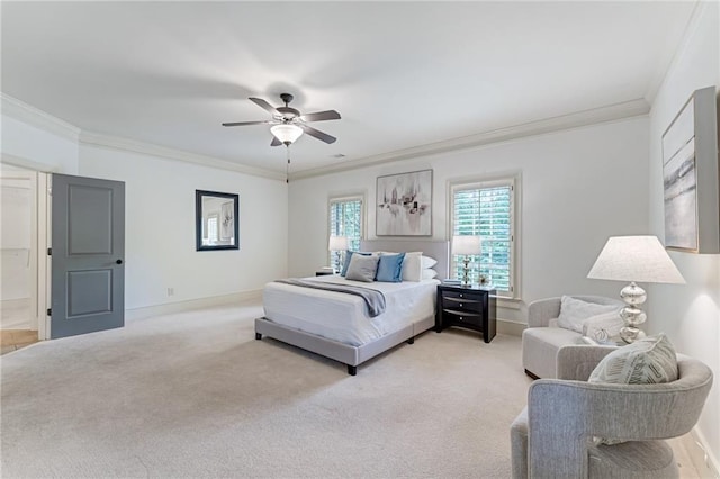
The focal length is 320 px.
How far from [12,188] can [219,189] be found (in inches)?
160

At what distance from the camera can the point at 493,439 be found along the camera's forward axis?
2.04 m

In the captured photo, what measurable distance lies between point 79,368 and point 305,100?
137 inches

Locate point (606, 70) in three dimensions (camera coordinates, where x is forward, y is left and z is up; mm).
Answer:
(2756, -2126, 1458)

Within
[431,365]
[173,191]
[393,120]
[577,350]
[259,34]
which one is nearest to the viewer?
[577,350]

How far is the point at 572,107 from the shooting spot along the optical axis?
3521mm

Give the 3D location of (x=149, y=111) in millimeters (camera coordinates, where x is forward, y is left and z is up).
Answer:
(3713, 2447, 1481)

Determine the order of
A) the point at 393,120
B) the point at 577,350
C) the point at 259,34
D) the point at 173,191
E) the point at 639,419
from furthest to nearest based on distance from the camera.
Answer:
the point at 173,191 > the point at 393,120 > the point at 259,34 > the point at 577,350 > the point at 639,419

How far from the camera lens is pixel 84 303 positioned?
4250 millimetres

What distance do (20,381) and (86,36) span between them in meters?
2.94

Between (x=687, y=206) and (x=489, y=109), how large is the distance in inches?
83.3

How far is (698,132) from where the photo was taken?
1771 mm

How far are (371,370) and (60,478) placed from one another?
2208mm

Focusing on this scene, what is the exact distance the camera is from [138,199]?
16.4 ft

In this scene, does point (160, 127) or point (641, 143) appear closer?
point (641, 143)

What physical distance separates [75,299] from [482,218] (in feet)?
18.2

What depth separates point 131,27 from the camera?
2223 mm

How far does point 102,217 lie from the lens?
441cm

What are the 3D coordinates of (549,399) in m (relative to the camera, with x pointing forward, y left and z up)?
(1.27, -0.75, -0.63)

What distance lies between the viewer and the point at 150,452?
6.23 ft

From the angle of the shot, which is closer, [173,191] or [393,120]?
[393,120]

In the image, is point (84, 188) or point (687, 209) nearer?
point (687, 209)

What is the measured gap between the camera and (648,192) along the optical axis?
342 centimetres
